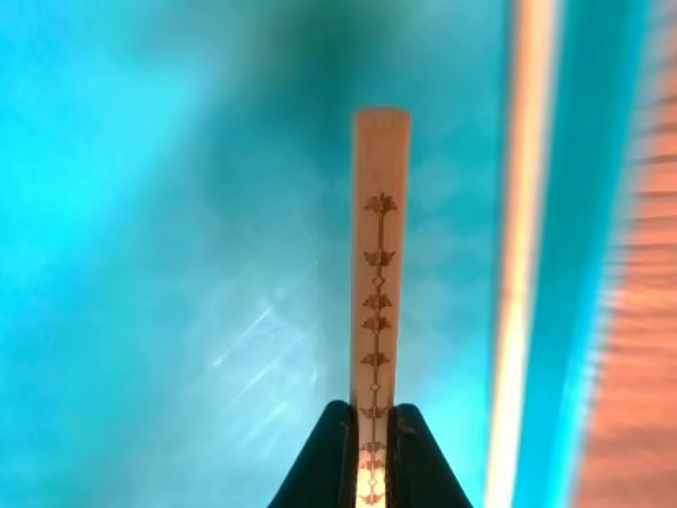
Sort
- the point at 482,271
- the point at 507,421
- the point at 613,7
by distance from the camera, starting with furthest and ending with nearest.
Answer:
the point at 507,421, the point at 482,271, the point at 613,7

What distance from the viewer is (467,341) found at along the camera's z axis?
16.3 centimetres

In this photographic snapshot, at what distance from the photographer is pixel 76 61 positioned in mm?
130

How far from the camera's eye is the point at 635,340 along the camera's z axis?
0.546ft

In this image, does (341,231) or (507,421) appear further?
(507,421)

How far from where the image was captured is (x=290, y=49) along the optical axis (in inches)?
5.09

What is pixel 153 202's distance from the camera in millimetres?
145

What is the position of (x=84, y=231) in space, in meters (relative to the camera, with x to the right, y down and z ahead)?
(-0.068, -0.006, 0.148)

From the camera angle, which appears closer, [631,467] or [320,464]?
[320,464]

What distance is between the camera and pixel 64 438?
0.176m

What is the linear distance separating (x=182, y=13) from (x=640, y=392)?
0.180 metres

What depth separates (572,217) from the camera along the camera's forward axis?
146 millimetres

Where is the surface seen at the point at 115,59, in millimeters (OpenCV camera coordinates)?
(-54, -47, 130)

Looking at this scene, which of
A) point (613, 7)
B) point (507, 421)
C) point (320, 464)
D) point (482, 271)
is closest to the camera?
point (320, 464)

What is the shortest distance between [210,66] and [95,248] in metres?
0.060

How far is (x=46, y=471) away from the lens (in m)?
0.181

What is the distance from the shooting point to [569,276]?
15.3 centimetres

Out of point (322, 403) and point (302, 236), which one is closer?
point (302, 236)

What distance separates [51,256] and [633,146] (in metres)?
0.163

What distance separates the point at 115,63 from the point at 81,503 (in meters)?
0.146

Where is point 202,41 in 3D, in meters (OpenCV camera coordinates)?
(-0.032, -0.051, 0.128)

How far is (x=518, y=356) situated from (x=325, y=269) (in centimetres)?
6.7

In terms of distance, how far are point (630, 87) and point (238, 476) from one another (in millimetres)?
169
